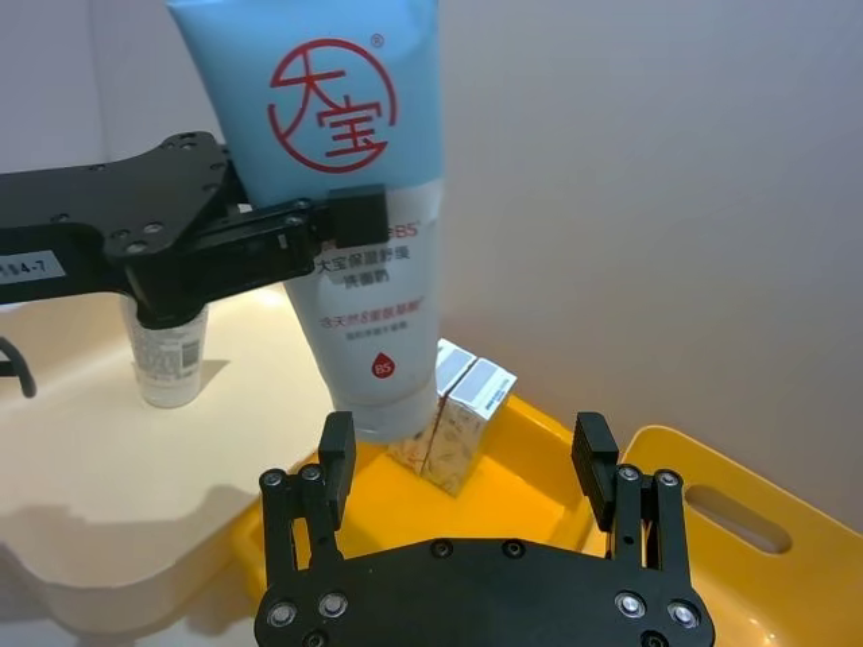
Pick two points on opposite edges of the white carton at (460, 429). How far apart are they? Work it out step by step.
True size ≈ 11.2 cm
Edges: (434, 482), (493, 364)
Size in the image = √((493 − 434)² + (482 − 364)²) = 132 px
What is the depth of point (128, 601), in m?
0.283
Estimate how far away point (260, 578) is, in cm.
29.4
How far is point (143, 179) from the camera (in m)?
0.156
